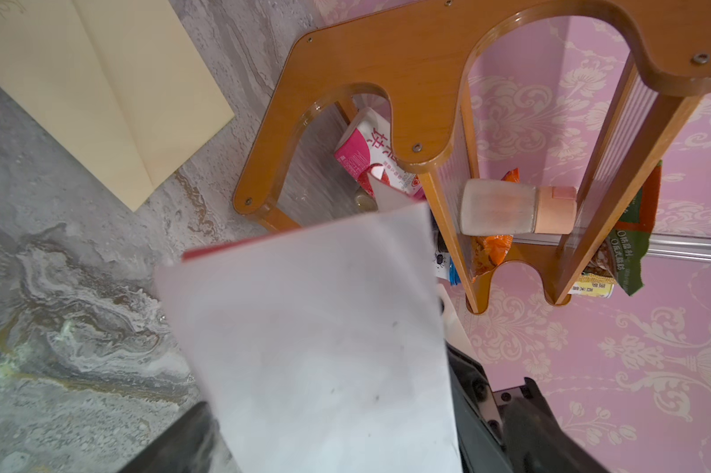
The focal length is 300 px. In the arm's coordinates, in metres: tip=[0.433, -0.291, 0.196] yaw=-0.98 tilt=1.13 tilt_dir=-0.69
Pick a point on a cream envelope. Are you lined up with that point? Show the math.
Cream envelope: at (90, 53)
Where the gripper would land if lowered vertically: (333, 402)
Gap right in the image ~ 0.021 m (measured in the arm's xy plane; from this camera angle, the point appears left of the landing spot)
Gap up in the image ~ 0.130 m
Image right, in the arm's axes = (cos(yaw), sin(yaw)) = (cos(-0.98), sin(-0.98)) = (0.557, -0.830)
Image up, in the arm's axes = (-sin(yaw), cos(yaw)) = (0.830, 0.557)
Move = gap right * image right + gap up * image up = 0.021 * (0.557, -0.830) + 0.130 * (0.830, 0.557) = (0.120, 0.055) m
Goal = tip + move = (0.433, -0.291) + (0.120, 0.055) = (0.553, -0.236) m
Length of the move = sqrt(0.120**2 + 0.055**2) = 0.132 m
Lined up (within 0.02 m)? 0.132 >= 0.02, so no
